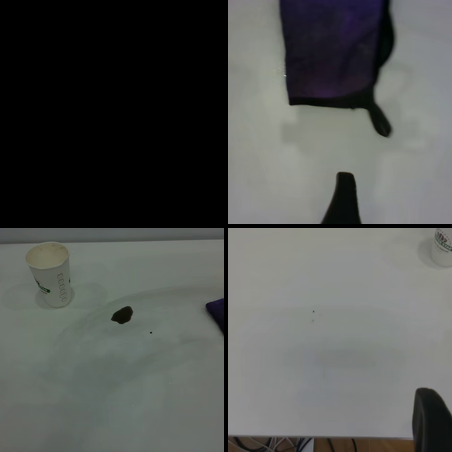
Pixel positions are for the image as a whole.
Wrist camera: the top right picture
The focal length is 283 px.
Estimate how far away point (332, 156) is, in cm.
34.6
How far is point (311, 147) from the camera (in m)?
0.342
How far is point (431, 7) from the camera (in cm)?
33.8
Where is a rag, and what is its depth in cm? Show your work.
Position in the image: (333, 47)
Opposite edges: (285, 68), (380, 68)
Apparent size = 380 − 285 = 95 px
True size ≈ 11.1 cm
Distance = focal length × true size ÷ apparent size = 283 × 11.1 ÷ 95 = 33.1 cm
